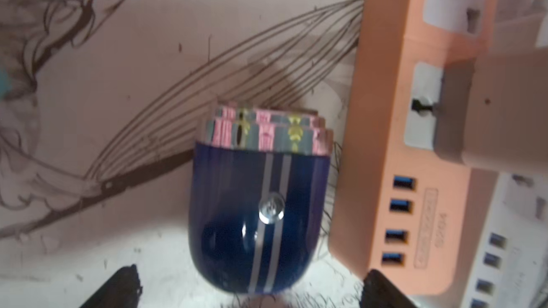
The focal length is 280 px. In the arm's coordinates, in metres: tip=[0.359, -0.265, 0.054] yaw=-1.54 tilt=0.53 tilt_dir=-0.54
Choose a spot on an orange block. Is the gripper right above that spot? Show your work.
Orange block: pixel (386, 106)
Going straight down, the gripper lands at: (244, 270)
Gap right in the image: about 0.065 m
Gap up in the image: about 0.057 m
Image right, in the arm's axes = (cos(yaw), sin(yaw)) = (cos(-1.54), sin(-1.54)) = (0.031, -1.000)
Image up, in the arm's axes = (-sin(yaw), cos(yaw)) = (1.000, 0.031)
Move = gap right * image right + gap up * image up = 0.065 * (0.031, -1.000) + 0.057 * (1.000, 0.031) = (0.059, -0.063) m
New position = tip + move = (0.359, -0.265) + (0.059, -0.063) = (0.418, -0.328) m
Distance to move = sqrt(0.059^2 + (-0.063)^2) = 0.086 m
Lined up (within 0.02 m)? 0.086 >= 0.02, so no
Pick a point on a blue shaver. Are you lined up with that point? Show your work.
Blue shaver: pixel (258, 209)
Going straight down, the gripper lands at: (244, 270)
Gap right in the image: about 0.005 m
Gap up in the image: about 0.021 m
Image right, in the arm's axes = (cos(yaw), sin(yaw)) = (cos(-1.54), sin(-1.54)) = (0.031, -1.000)
Image up, in the arm's axes = (-sin(yaw), cos(yaw)) = (1.000, 0.031)
Move = gap right * image right + gap up * image up = 0.005 * (0.031, -1.000) + 0.021 * (1.000, 0.031) = (0.021, -0.004) m
New position = tip + move = (0.359, -0.265) + (0.021, -0.004) = (0.380, -0.269) m
Distance to move = sqrt(0.021^2 + (-0.004)^2) = 0.021 m
Lined up (within 0.02 m)? 0.021 >= 0.02, so no
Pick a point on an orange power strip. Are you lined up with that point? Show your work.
Orange power strip: pixel (407, 139)
Going straight down, the gripper lands at: (244, 270)
Gap right in the image: about 0.072 m
Gap up in the image: about 0.043 m
Image right, in the arm's axes = (cos(yaw), sin(yaw)) = (cos(-1.54), sin(-1.54)) = (0.031, -1.000)
Image up, in the arm's axes = (-sin(yaw), cos(yaw)) = (1.000, 0.031)
Move = gap right * image right + gap up * image up = 0.072 * (0.031, -1.000) + 0.043 * (1.000, 0.031) = (0.045, -0.071) m
New position = tip + move = (0.359, -0.265) + (0.045, -0.071) = (0.404, -0.336) m
Distance to move = sqrt(0.045^2 + (-0.071)^2) = 0.084 m
Lined up (within 0.02 m)? 0.084 >= 0.02, so no
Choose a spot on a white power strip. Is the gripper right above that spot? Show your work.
White power strip: pixel (494, 270)
Going straight down, the gripper lands at: (244, 270)
Gap right in the image: about 0.128 m
Gap up in the image: about -0.020 m
Image right, in the arm's axes = (cos(yaw), sin(yaw)) = (cos(-1.54), sin(-1.54)) = (0.031, -1.000)
Image up, in the arm's axes = (-sin(yaw), cos(yaw)) = (1.000, 0.031)
Move = gap right * image right + gap up * image up = 0.128 * (0.031, -1.000) + (-0.020) * (1.000, 0.031) = (-0.016, -0.129) m
New position = tip + move = (0.359, -0.265) + (-0.016, -0.129) = (0.343, -0.394) m
Distance to move = sqrt((-0.016)^2 + (-0.129)^2) = 0.130 m
Lined up (within 0.02 m)? 0.130 >= 0.02, so no
